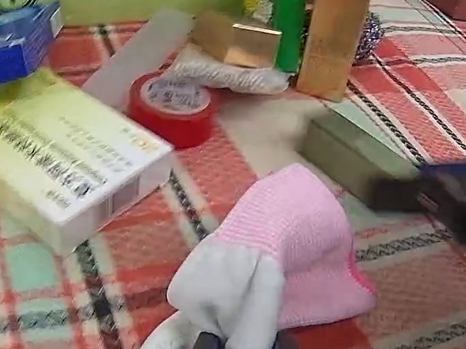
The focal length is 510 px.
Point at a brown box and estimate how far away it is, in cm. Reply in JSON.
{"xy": [342, 0], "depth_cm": 26.8}
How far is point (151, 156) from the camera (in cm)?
20.8
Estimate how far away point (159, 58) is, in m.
0.296
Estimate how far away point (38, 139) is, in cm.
20.3
